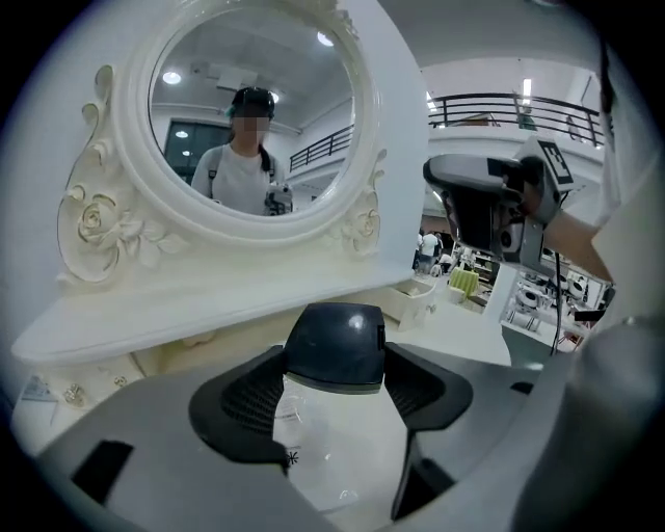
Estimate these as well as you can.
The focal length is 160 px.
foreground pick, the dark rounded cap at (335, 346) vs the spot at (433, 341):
the dark rounded cap at (335, 346)
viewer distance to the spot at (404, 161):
54.0 centimetres
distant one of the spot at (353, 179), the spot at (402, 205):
the spot at (402, 205)
